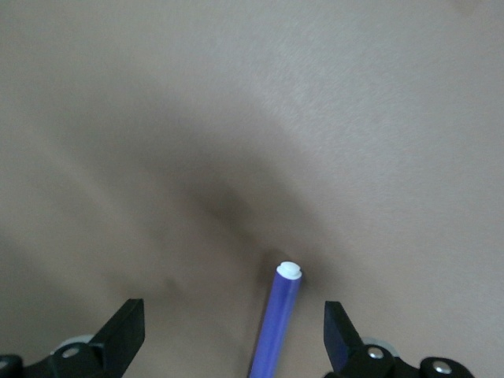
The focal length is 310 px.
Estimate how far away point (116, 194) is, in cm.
18.3
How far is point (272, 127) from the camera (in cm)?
17.1
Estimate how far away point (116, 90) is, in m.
0.171
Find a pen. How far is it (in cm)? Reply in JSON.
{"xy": [277, 327], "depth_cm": 18.1}
